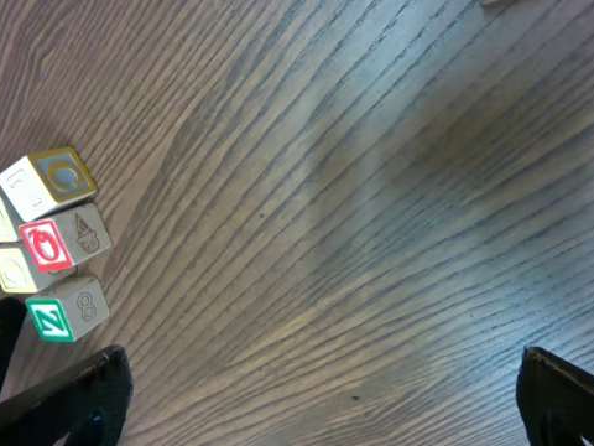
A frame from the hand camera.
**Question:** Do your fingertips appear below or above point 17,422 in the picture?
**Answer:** above

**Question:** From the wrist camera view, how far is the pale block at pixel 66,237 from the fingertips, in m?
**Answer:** approx. 0.194 metres

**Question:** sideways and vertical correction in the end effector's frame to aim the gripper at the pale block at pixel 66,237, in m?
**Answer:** left: 0.144 metres, down: 0.029 metres

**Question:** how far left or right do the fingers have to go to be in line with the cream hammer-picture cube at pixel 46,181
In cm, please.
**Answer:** left: 14.8 centimetres

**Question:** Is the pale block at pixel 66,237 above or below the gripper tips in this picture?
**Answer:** above

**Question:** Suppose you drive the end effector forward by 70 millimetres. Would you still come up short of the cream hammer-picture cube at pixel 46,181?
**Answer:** yes

